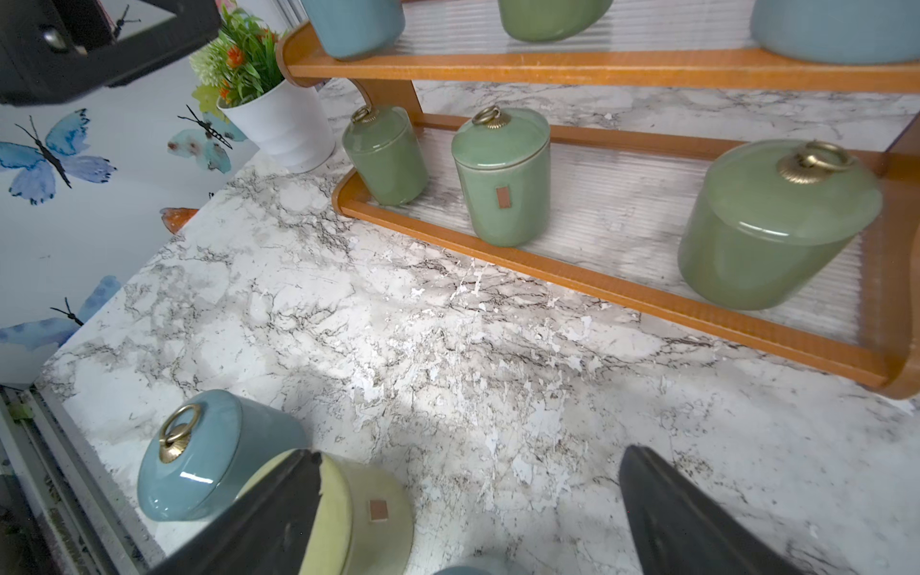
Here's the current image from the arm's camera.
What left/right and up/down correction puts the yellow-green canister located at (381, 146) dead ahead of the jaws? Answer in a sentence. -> The move is 3.2 in to the left and 2.4 in up.
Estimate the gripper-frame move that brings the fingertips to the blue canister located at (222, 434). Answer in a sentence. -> In the tool frame, the offset from the fingertips to the blue canister located at (222, 434) is 6.2 in to the left, 3.4 in down and 3.2 in forward.
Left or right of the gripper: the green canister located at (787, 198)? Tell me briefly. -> Right, judging by the image.
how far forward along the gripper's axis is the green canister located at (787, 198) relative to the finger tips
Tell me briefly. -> About 4.4 in along the axis.
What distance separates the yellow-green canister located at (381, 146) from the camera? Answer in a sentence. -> The depth is 12.4 in.
